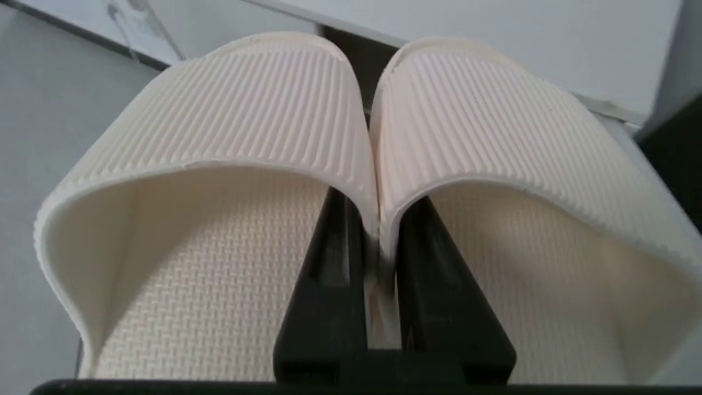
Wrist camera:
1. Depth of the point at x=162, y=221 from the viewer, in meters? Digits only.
0.223
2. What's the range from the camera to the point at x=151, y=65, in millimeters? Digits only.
960
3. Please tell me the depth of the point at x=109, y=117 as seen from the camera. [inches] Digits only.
51.7
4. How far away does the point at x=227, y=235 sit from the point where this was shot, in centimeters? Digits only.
23.4
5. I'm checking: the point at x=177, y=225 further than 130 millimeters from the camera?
yes
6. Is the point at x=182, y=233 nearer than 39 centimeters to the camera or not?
yes
